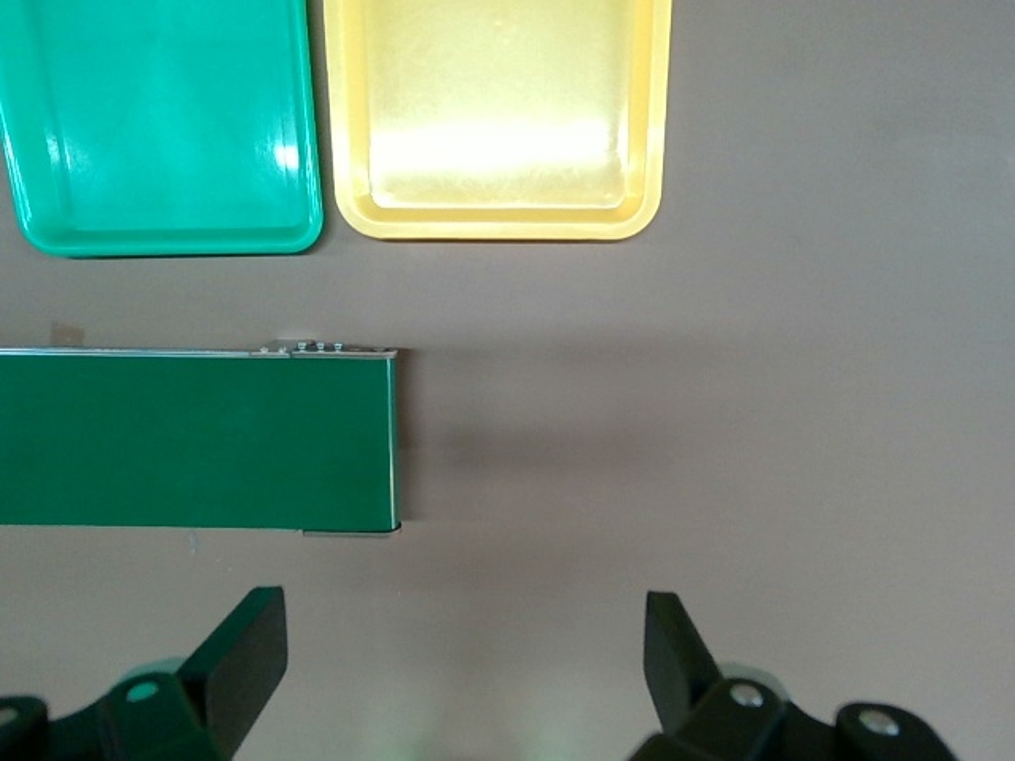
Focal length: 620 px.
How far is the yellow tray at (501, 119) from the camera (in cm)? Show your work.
Actual size ≈ 26.6 cm
Edge pixels: (332, 119), (663, 119)
Size in the image = 663 − 332 = 331 px
Depth = focal length × actual size ÷ size in the image = 620 × 26.6 ÷ 331 = 49.8 cm
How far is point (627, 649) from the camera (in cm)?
62.4
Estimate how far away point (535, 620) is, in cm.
61.6
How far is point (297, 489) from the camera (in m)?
0.510
